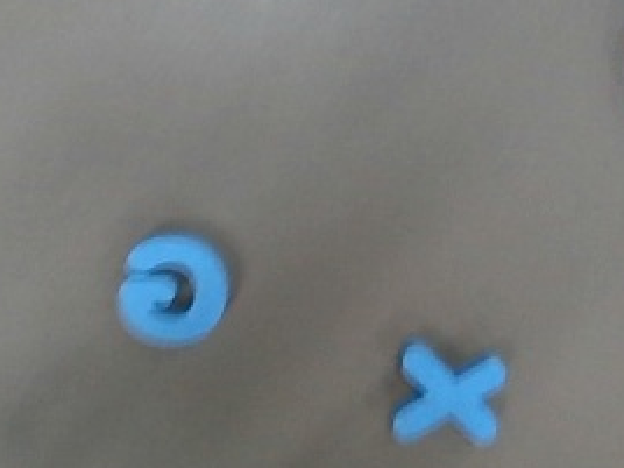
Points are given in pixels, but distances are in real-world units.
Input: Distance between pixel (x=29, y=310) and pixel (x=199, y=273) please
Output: About 5.4 cm, straight-line.
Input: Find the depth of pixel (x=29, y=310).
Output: 27.3 cm from the camera.
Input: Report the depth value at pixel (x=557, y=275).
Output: Somewhere near 28.1 cm.
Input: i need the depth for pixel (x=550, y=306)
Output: It's roughly 28.3 cm from the lens.
